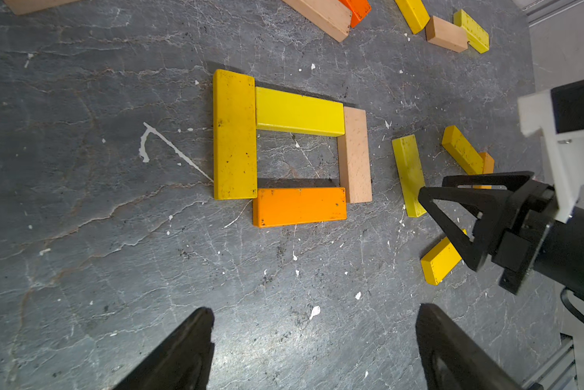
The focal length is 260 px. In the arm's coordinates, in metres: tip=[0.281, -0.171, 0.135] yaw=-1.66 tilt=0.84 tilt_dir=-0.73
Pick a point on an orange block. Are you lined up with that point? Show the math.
Orange block: pixel (282, 206)
Going straight down, the gripper lands at: (227, 275)
Offset right in the picture: about 0.037 m
Offset up in the picture: about 0.048 m
Picture right, in the arm's axes = (cos(yaw), sin(yaw)) = (cos(-1.66), sin(-1.66)) = (-0.089, -0.996)
Picture up, in the arm's axes = (-sin(yaw), cos(yaw)) = (0.996, -0.089)
Move = offset right * picture right + offset up * picture up = 0.037 * (-0.089, -0.996) + 0.048 * (0.996, -0.089) = (0.045, -0.041) m
New position = tip + move = (0.281, -0.171) + (0.045, -0.041) = (0.326, -0.212) m
Length of the move = sqrt(0.045^2 + (-0.041)^2) = 0.061 m
Lined up (within 0.02 m)? 0.061 >= 0.02, so no
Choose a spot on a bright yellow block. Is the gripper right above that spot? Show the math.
Bright yellow block: pixel (236, 172)
Going straight down, the gripper lands at: (227, 275)
Offset right in the picture: about -0.002 m
Offset up in the picture: about 0.070 m
Picture right, in the arm's axes = (cos(yaw), sin(yaw)) = (cos(-1.66), sin(-1.66)) = (-0.089, -0.996)
Picture up, in the arm's axes = (-sin(yaw), cos(yaw)) = (0.996, -0.089)
Move = offset right * picture right + offset up * picture up = -0.002 * (-0.089, -0.996) + 0.070 * (0.996, -0.089) = (0.070, -0.004) m
New position = tip + move = (0.281, -0.171) + (0.070, -0.004) = (0.351, -0.175) m
Length of the move = sqrt(0.070^2 + (-0.004)^2) = 0.070 m
Lined up (within 0.02 m)? 0.070 >= 0.02, so no
